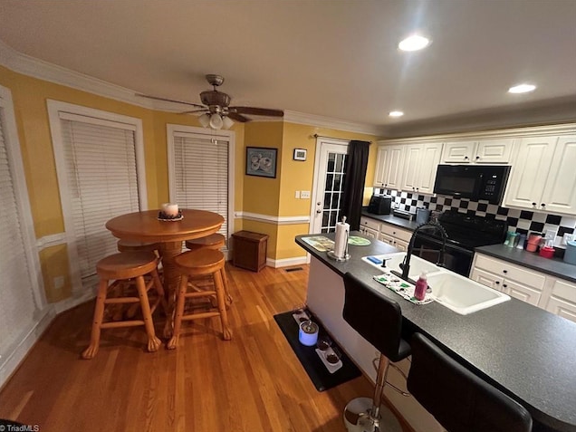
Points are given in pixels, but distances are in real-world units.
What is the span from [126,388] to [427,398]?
6.12ft

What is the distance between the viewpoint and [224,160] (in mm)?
3419

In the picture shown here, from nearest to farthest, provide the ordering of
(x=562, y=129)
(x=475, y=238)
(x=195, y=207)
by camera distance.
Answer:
(x=562, y=129)
(x=475, y=238)
(x=195, y=207)

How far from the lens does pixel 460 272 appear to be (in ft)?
8.24

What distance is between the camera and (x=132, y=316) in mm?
2239

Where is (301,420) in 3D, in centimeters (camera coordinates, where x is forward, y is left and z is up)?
(145, -8, -131)

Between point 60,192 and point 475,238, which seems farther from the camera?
point 475,238

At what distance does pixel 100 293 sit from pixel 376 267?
7.07ft

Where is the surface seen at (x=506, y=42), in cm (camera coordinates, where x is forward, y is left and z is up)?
(123, -119, 95)

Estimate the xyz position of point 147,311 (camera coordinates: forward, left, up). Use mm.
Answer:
(1863, 1161, -783)

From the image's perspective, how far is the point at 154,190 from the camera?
10.0 feet

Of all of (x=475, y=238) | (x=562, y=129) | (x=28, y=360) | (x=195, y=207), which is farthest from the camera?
(x=195, y=207)

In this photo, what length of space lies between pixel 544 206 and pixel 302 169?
8.75 ft

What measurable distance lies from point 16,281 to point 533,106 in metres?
4.95

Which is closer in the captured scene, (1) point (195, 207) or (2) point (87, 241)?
(2) point (87, 241)

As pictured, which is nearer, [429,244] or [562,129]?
[562,129]

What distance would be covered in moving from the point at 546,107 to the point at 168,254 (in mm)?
4099

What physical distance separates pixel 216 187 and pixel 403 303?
2.96 m

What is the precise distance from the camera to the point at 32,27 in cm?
137

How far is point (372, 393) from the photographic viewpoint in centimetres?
166

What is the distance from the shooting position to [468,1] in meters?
0.96

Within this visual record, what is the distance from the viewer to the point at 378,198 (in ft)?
13.0

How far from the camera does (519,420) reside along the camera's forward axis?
1.98 feet
